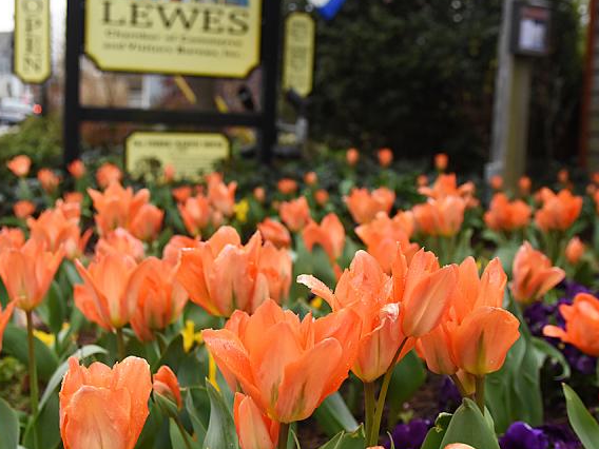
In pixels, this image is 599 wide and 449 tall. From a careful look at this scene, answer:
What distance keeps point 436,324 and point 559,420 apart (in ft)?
4.67

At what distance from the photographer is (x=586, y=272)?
280cm

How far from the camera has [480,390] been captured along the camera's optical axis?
1052 mm

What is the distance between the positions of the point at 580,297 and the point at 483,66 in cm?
941

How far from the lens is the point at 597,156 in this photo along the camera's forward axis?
859cm

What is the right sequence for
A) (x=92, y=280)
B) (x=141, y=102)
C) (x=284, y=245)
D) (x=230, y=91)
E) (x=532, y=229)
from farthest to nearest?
(x=141, y=102)
(x=230, y=91)
(x=532, y=229)
(x=284, y=245)
(x=92, y=280)

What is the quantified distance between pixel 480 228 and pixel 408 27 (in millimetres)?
5830

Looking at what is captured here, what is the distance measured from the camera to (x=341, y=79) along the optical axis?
1080 cm

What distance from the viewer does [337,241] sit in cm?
210

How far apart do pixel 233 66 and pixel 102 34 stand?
107 cm

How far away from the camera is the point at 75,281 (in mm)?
2305

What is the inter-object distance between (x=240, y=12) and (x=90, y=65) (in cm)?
829

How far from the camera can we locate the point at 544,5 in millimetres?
6158

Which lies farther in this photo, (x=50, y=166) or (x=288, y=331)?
(x=50, y=166)

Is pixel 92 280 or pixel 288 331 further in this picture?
pixel 92 280

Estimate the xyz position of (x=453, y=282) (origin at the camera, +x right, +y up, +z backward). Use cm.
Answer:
(16, -6, -88)

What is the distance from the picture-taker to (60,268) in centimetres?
241

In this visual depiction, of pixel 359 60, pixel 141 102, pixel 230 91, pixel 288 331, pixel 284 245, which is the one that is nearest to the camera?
pixel 288 331

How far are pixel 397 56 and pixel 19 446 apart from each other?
9.44 m

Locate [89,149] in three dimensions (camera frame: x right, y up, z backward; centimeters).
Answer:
(-237, 85, -973)

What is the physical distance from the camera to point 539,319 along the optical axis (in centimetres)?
220

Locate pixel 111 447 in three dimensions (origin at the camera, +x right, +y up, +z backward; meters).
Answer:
(-0.18, -0.21, -0.82)

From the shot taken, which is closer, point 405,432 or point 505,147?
point 405,432
